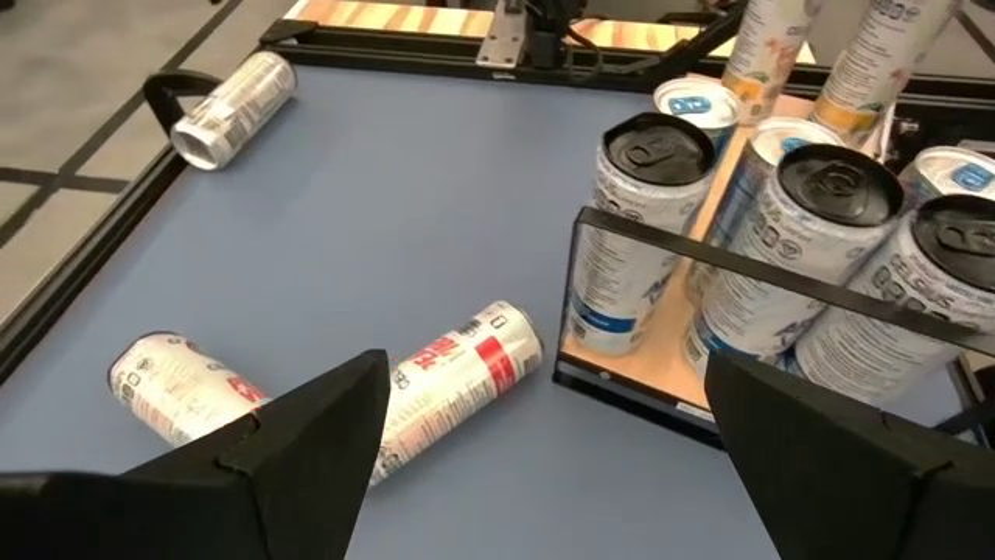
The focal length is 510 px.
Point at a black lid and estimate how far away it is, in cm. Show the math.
Location: (658, 148)
Opposite edges: (604, 140), (714, 158)
Apparent size = √((714 - 604)² + (158 - 140)²) = 111 px
Actual size ≈ 5.4 cm
Distance from the camera = focal length · actual size / apparent size = 510 · 5.4 / 111 = 24.8 cm
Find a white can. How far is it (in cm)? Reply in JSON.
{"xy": [178, 388], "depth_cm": 32.3}
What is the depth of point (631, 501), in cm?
33.2
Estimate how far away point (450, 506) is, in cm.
33.0
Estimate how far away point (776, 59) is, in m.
0.468
